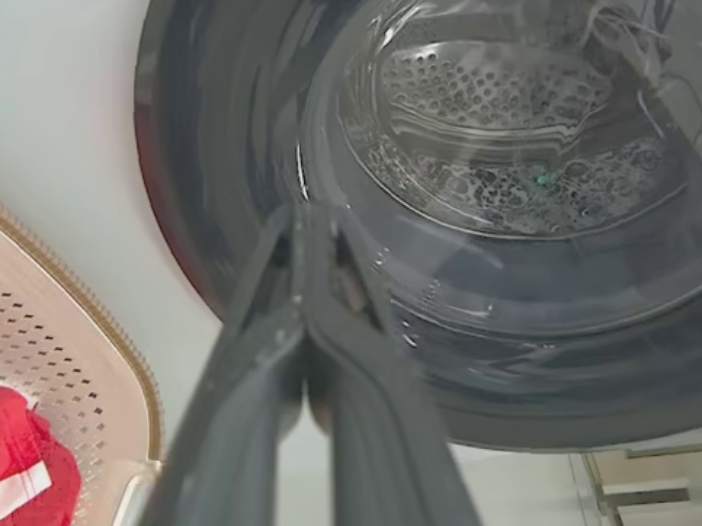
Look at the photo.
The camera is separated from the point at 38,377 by 54.7 centimeters.
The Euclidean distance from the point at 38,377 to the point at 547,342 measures 39.2 centimeters.
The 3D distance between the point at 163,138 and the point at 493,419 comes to 33.9 centimeters.
